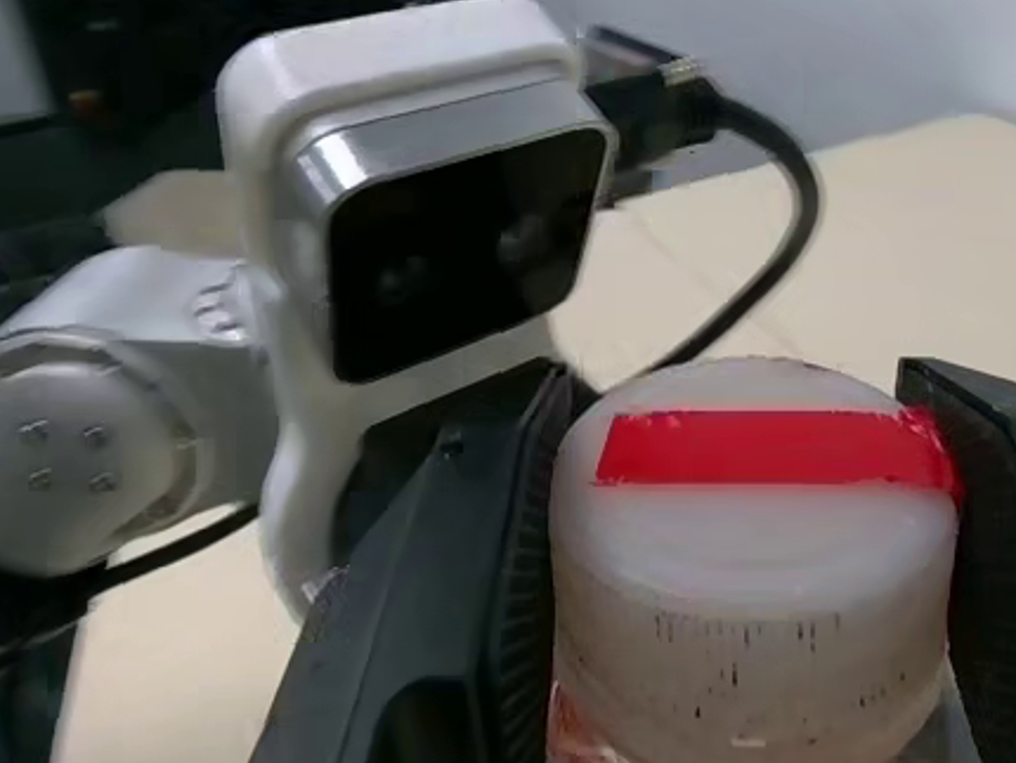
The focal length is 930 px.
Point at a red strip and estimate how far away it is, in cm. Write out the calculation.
Pixel: (695, 445)
Edge pixels: (607, 439), (947, 457)
Apparent size = √((947 - 607)² + (457 - 439)²) = 340 px
Actual size ≈ 3.1 cm
Depth = focal length × actual size / apparent size = 930 × 3.1 / 340 = 8.5 cm
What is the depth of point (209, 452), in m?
0.19
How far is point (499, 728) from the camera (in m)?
0.06
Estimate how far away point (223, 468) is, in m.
0.20
